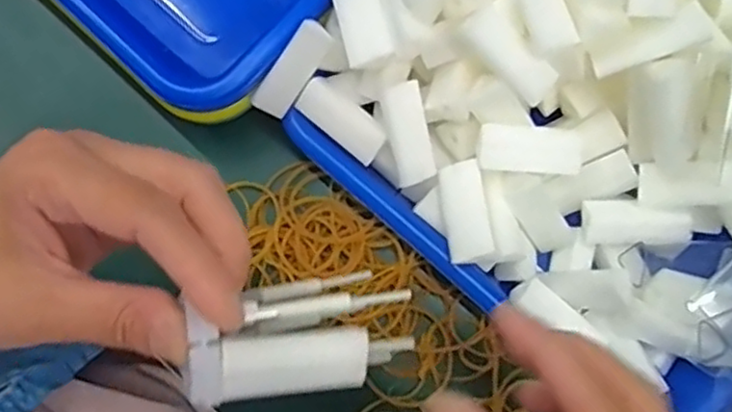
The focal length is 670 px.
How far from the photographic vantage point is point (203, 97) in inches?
11.95

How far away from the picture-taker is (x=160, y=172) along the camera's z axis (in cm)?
21.8

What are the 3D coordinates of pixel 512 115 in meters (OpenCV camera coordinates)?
(0.066, -0.041, 0.303)

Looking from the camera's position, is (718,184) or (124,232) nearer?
(124,232)

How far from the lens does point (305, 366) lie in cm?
21.0

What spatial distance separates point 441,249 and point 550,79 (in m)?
0.089

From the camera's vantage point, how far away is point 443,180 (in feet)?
1.025

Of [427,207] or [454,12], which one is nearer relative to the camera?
[454,12]

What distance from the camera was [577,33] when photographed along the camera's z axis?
277mm

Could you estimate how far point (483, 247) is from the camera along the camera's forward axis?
0.976ft

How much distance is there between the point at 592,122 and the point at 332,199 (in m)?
0.128

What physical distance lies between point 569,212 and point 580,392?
14.0 centimetres

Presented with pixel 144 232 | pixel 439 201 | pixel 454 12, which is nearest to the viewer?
pixel 144 232

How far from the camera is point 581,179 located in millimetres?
316

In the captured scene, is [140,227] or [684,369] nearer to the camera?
[140,227]

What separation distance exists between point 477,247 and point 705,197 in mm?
101

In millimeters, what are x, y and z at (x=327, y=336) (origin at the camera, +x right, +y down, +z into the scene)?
(-12, 40, 210)

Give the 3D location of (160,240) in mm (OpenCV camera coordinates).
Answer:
(-61, 10, 199)

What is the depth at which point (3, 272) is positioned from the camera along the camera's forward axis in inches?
8.26

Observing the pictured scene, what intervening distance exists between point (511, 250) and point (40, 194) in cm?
19.1

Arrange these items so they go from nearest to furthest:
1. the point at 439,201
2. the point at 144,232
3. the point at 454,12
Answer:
the point at 144,232 < the point at 454,12 < the point at 439,201

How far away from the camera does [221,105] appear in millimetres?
309

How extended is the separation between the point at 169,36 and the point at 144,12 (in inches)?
0.68
